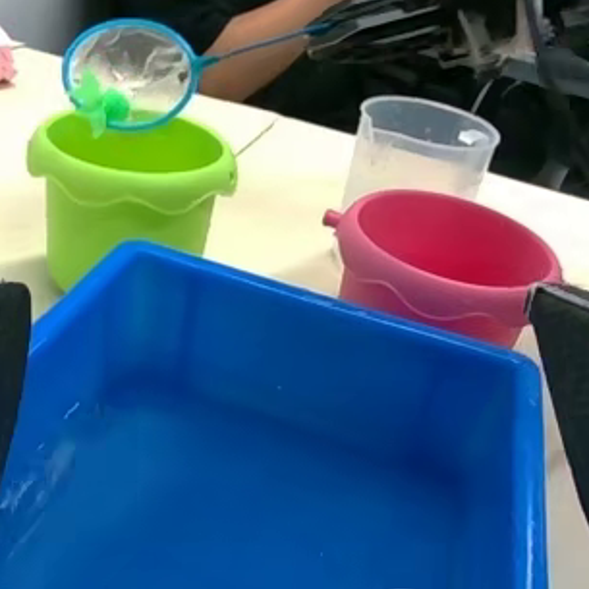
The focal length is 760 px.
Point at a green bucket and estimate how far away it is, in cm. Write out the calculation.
Position in the image: (151, 186)
Endpoints: (47, 205), (236, 166)
Apparent size = sqrt((236 - 47)**2 + (205 - 166)**2) = 193 px
Actual size ~ 10.8 cm
Distance from the camera = focal length * actual size / apparent size = 760 * 10.8 / 193 = 42.5 cm
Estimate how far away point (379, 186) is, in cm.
54.6
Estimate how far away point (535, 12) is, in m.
0.388
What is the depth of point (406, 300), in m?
0.361
